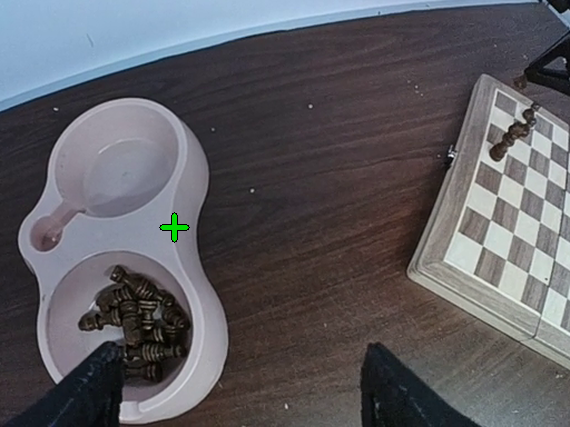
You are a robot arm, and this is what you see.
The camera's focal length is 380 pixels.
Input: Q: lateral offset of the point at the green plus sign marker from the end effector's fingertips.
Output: The arm's lateral step to align the jaws with the point at the green plus sign marker is 2.1 in left.
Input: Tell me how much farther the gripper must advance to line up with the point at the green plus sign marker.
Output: For the fingertips to be even with the point at the green plus sign marker, the arm must advance 7.3 in.
